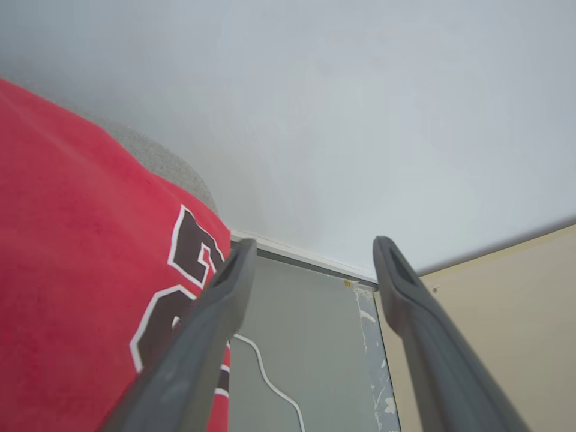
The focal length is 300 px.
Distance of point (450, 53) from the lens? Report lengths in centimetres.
It's 30.7 cm away.
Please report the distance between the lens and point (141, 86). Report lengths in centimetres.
Looks like 34.0 cm.
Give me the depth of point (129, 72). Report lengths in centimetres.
Somewhere near 33.1 cm.
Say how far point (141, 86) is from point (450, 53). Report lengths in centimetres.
Roughly 33.4 cm.
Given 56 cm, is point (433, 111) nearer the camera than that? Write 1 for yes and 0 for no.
1
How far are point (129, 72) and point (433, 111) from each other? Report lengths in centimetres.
About 34.8 cm, straight-line.
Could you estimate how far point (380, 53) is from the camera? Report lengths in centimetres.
I'd say 31.0 cm.
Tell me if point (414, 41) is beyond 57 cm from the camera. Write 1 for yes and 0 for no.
0
